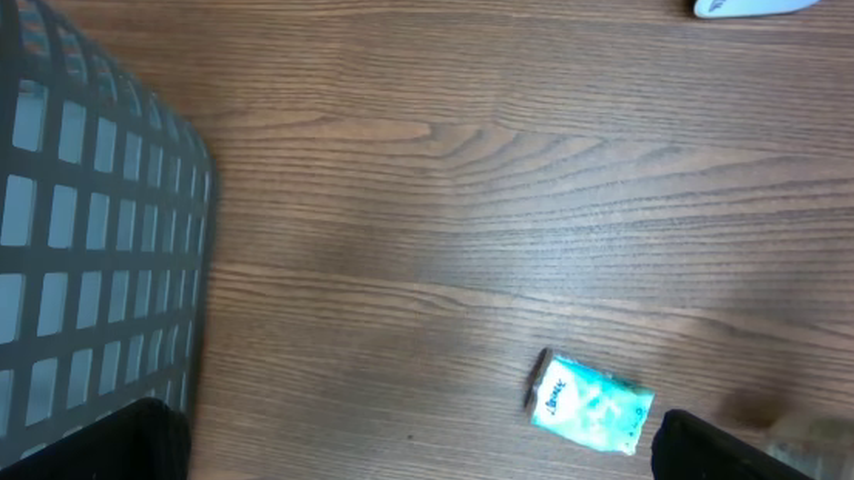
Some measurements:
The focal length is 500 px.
Is it left or right that the teal packet at (590, 406) needs to move in order to be horizontally centred in the image?
left
Is the teal packet at (590, 406) less than 4.7 inches in width? Answer yes or no.
yes
